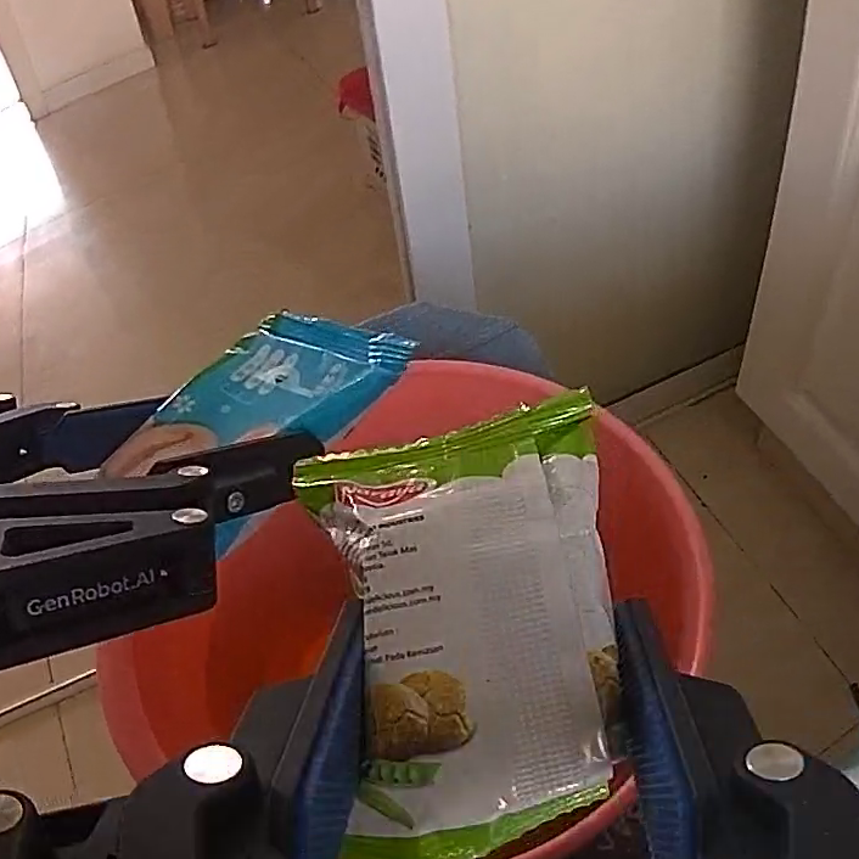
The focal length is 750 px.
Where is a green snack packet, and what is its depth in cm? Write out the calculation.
Position in the image: (470, 542)
Edges: (365, 651), (611, 622)
Apparent size = sqrt((611 - 365)**2 + (651 - 622)**2) = 248 px
True size ~ 3.8 cm
Distance = focal length * true size / apparent size = 750 * 3.8 / 248 = 11.5 cm
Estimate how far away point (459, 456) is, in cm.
12.4
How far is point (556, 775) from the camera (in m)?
0.103
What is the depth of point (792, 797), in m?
0.068
